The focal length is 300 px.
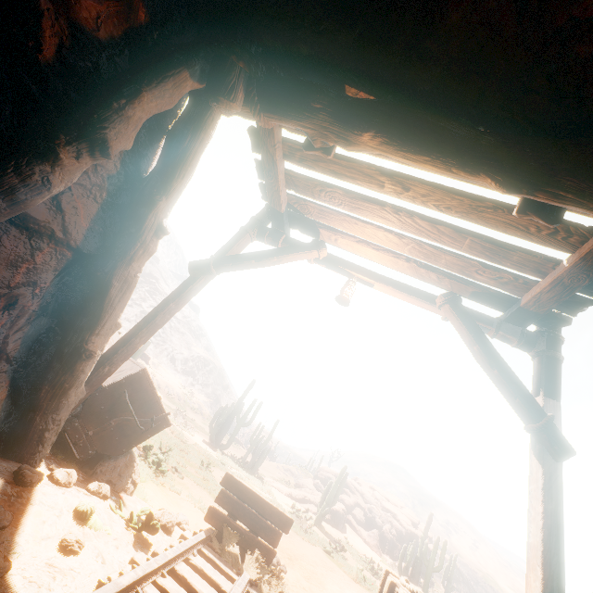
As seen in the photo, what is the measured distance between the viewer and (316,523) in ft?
54.1

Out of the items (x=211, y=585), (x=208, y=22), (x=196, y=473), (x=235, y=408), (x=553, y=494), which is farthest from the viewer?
(x=235, y=408)

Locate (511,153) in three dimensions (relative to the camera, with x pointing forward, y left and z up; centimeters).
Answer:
(222, -162, 107)

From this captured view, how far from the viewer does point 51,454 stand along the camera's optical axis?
373 centimetres

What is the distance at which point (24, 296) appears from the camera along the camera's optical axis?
2.63m

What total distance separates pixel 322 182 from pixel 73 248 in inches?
118

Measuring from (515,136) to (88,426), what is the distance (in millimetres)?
5653

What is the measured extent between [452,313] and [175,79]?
13.5ft

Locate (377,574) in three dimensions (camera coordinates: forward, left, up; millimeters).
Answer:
(13539, -3702, -12714)

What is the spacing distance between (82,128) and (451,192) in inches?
136

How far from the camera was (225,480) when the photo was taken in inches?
174

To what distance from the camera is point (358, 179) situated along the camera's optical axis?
369 centimetres

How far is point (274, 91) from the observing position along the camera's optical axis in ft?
9.37

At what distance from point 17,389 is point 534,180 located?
495 cm

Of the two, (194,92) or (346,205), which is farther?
(346,205)

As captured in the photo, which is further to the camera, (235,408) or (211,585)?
(235,408)

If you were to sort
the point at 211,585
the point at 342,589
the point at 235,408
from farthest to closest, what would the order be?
the point at 235,408, the point at 342,589, the point at 211,585

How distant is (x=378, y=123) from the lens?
251 cm

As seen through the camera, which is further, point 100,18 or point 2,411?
point 2,411

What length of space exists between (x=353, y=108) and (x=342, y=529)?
28.1m

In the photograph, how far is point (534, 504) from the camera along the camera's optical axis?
9.98ft

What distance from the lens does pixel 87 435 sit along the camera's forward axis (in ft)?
12.9

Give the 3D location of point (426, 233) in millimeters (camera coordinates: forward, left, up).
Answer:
(3799, -1668, 801)
